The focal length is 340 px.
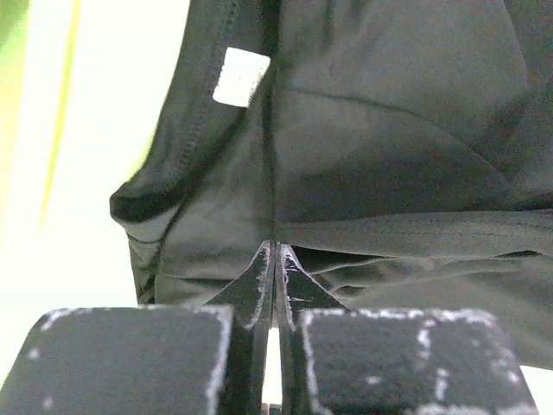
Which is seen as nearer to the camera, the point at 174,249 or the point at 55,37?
the point at 55,37

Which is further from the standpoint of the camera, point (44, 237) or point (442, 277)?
point (442, 277)

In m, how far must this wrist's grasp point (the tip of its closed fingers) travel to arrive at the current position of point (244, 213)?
0.043

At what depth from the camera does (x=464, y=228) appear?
6.32 inches

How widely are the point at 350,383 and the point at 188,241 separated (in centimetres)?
16.2

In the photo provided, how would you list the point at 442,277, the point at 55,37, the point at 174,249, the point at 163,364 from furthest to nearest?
the point at 442,277
the point at 174,249
the point at 55,37
the point at 163,364

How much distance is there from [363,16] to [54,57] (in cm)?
13.4

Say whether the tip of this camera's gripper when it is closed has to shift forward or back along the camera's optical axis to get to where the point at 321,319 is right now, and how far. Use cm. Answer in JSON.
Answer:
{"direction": "back", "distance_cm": 11.6}

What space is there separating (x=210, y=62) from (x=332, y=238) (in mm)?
105

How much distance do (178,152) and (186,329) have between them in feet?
0.500

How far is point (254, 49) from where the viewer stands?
0.160 meters

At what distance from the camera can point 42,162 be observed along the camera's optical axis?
0.165m

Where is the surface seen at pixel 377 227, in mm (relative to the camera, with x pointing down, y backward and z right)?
(12, -168, 50)

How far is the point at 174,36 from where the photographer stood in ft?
0.505

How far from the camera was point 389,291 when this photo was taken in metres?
0.225

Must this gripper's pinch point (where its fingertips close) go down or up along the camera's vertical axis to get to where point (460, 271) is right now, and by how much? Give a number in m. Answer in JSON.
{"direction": "down", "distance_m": 0.025}

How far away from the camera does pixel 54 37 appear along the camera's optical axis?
14.4 centimetres

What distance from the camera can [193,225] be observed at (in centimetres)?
17.9

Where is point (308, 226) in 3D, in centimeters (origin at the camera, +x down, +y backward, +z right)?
(1.1, -18.1, 1.6)

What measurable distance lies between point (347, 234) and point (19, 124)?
6.56 inches

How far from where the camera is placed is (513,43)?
0.150 metres

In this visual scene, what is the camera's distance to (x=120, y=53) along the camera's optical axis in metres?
0.153

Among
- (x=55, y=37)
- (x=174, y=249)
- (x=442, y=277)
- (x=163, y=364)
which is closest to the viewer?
(x=163, y=364)

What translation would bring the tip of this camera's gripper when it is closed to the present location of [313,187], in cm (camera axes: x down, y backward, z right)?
(-2.7, -2.6, 2.0)

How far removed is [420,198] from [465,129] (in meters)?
0.042

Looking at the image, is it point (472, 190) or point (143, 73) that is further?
point (472, 190)

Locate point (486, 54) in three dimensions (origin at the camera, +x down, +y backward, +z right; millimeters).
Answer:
(-68, -151, 94)
